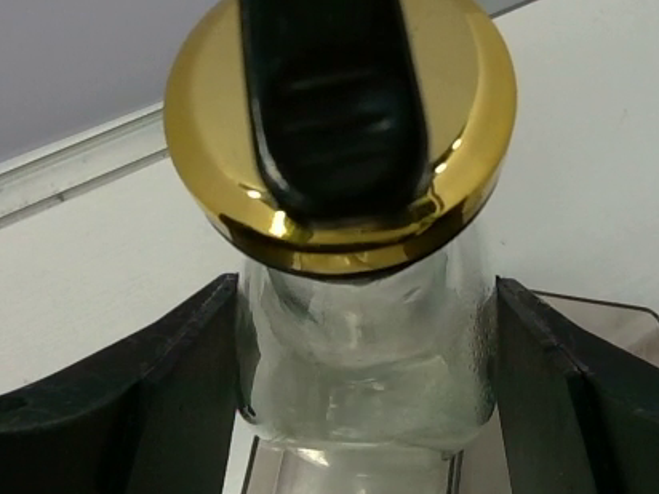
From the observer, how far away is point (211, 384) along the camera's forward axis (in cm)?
11.0

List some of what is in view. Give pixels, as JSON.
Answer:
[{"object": "tall glass bottle", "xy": [455, 85]}]

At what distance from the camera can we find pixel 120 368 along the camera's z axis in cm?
9.3

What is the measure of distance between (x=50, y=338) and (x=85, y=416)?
293mm

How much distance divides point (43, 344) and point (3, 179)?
0.111 m

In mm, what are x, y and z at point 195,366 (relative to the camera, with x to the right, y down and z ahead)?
(-21, 19, 102)

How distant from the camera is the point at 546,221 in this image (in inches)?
13.17

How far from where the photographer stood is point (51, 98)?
0.346m

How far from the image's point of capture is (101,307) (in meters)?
0.340

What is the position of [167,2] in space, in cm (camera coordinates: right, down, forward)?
(-8.3, -12.6, 31.9)

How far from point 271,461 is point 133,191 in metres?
0.169

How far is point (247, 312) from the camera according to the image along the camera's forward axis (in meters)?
0.134

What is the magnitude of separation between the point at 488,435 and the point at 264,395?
19.6cm

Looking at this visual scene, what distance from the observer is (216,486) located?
11.6cm

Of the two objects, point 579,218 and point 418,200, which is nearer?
point 418,200

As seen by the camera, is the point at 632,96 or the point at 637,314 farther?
the point at 632,96

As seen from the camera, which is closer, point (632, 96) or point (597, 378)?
point (597, 378)

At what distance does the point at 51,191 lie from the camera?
1.225 ft
